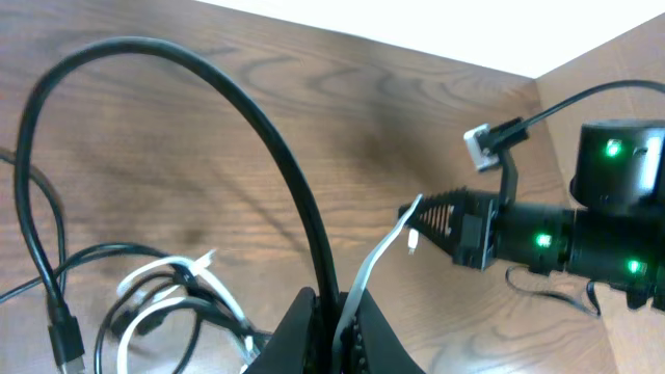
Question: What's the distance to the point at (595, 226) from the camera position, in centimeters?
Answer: About 24.9 cm.

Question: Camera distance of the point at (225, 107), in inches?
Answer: About 16.9 in.

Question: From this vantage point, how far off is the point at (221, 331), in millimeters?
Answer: About 368 mm.

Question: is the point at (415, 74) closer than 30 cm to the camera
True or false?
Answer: False.

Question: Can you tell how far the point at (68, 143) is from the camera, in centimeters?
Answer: About 33.5 cm.

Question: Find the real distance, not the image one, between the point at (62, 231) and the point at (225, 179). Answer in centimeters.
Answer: About 16.5 cm.

